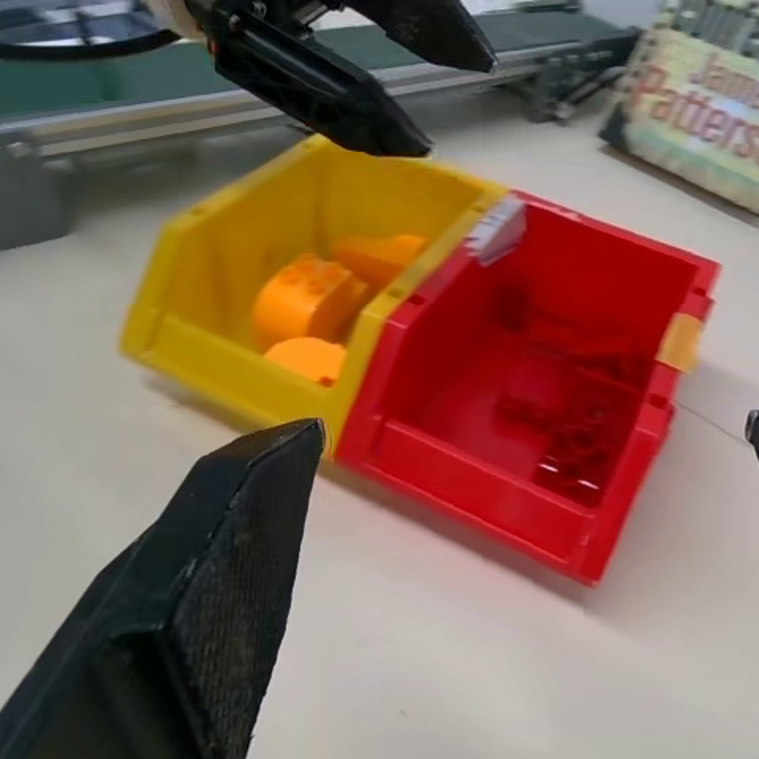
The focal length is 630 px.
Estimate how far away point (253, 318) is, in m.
0.304
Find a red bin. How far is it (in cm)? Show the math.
Pixel: (479, 470)
Endpoints: (398, 309), (666, 430)
Apparent span = √((666 − 398)² + (430 − 309)²) = 294 px
True span ≈ 11.2 cm
Depth = focal length × true span / apparent span = 630 × 11.2 / 294 = 24.0 cm
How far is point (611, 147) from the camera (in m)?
0.584
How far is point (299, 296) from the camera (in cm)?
30.1
